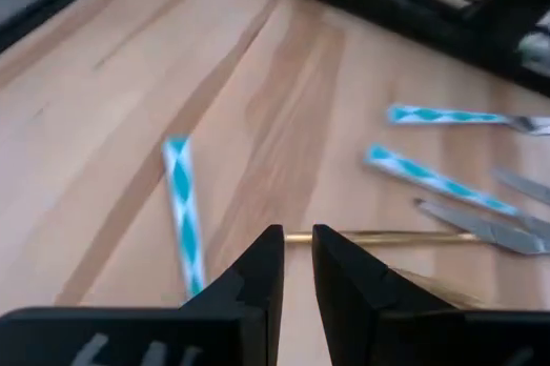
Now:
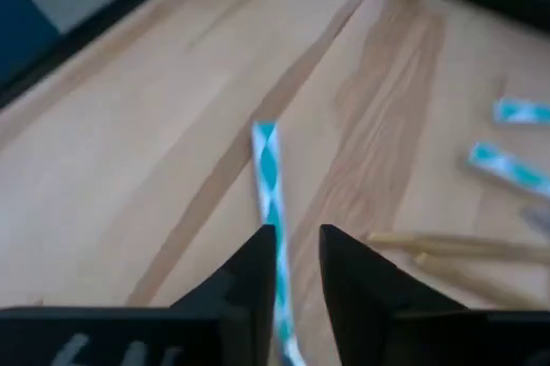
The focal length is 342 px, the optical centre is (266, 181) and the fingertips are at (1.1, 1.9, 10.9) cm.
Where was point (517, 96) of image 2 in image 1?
[406, 101]
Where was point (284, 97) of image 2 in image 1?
[196, 112]
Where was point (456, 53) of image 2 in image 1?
[355, 65]
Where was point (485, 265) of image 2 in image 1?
[386, 253]
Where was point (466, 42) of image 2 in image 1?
[363, 56]
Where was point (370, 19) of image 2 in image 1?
[277, 37]
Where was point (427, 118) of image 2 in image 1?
[330, 124]
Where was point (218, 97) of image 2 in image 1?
[129, 115]
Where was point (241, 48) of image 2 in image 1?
[152, 66]
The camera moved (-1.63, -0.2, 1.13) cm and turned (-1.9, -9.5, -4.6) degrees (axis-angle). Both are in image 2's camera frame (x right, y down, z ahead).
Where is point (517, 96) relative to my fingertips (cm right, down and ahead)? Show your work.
Same point in image 1: (406, 101)
Lens distortion: small, but there's too little parallax to triangulate reliably
Estimated depth ~ 25.6 cm
Right of the camera ~ 19.1 cm
Down from the camera ~ -6.5 cm
From the fingertips = (right, down, depth) - fingertips = (19.1, -6.5, 25.6) - (1.1, 1.9, 10.9) = (18.0, -8.4, 14.7) cm
Between the fingers? no
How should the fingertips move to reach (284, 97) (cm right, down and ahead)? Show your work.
Same point in image 1: (196, 112)
Lens distortion: small
Corrected for the turn = (196, 112) rotated by (1.9, 9.5, 4.6) degrees = (259, 98)
Disparity in x = 259 - 284 = -25 px
Pixels from centre = 259 - 266 = -7 px
Depth = (focal length * move right - pixels from centre * move ahead) / disparity = (342 * (-1.63) - (-7) * 1.13) / (-25) = (-557.46 - (-7.91)) / (-25) = -549.55 / (-25) = 22.0 cm
Right of the camera = (x - centre x) * depth / focal length = (284 - 266) * 22.0 / 342 = 1.2 cm
Down from the camera = (y - centre y) * depth / focal length = (97 - 181) * 22.0 / 342 = -5.4 cm
From the fingertips = (right, down, depth) - fingertips = (1.2, -5.4, 22.0) - (1.1, 1.9, 10.9) = (0.1, -7.3, 11.1) cm
Between the fingers? no
